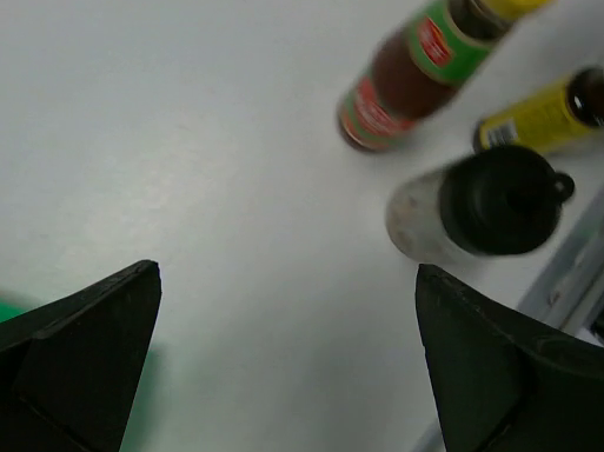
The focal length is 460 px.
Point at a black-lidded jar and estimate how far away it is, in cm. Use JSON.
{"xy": [492, 204], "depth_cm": 23.7}
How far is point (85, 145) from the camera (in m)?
0.312
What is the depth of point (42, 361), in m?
0.085
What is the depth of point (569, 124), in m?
0.274
